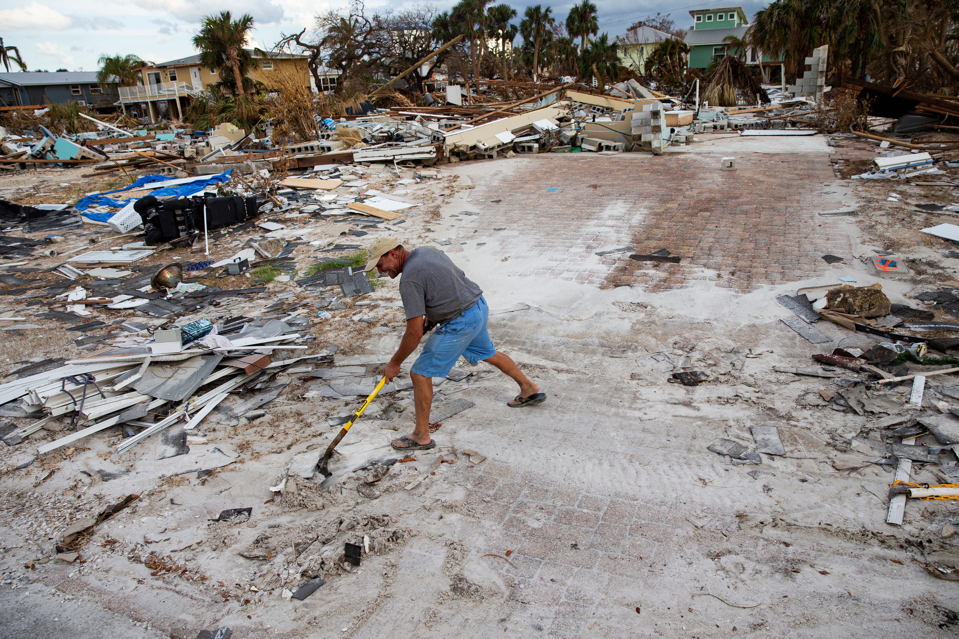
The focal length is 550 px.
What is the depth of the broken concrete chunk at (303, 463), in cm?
378.7
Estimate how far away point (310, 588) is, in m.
2.826
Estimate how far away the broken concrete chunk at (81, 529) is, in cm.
330.5
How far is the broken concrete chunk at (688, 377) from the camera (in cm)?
468.0
